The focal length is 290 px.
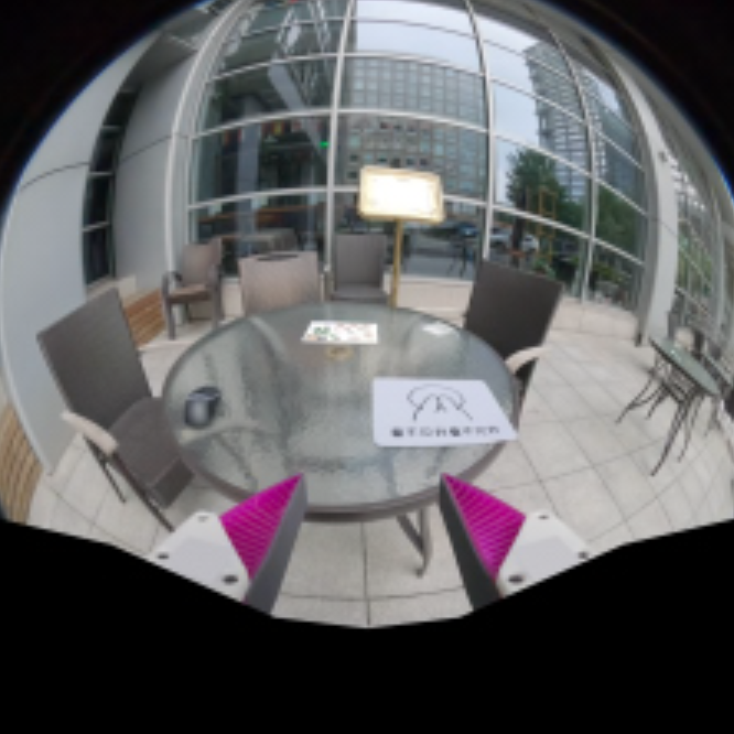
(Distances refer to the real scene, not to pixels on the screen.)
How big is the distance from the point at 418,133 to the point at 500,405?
3.184 m

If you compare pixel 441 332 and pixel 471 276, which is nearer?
pixel 441 332

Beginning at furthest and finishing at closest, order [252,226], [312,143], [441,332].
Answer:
[252,226], [312,143], [441,332]

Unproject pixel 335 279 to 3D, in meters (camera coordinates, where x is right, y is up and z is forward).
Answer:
(-0.313, 0.873, 2.783)

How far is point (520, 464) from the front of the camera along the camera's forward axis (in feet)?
4.444

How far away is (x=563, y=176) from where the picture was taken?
2.433m

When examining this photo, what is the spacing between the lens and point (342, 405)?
563mm

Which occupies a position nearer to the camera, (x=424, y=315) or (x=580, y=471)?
(x=424, y=315)

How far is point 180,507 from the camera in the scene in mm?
955

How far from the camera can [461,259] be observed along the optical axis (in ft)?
10.354

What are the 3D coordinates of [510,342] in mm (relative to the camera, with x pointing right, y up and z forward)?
(727, 125, 1335)

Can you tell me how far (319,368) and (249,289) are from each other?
1.146 meters

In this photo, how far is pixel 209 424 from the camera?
1.588ft

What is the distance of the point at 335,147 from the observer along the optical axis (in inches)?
94.15

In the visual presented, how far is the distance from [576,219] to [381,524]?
13.754 feet

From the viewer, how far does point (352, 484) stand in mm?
397

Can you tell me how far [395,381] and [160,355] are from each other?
2.671 meters

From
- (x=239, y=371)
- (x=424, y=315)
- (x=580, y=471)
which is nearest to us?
(x=239, y=371)

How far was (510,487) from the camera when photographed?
122.4 cm

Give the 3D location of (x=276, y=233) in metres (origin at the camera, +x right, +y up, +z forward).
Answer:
(-1.042, 1.532, 2.949)

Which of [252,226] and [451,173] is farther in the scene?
[252,226]

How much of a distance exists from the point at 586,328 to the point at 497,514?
15.160 feet

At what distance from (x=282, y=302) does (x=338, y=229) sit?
172.6 cm
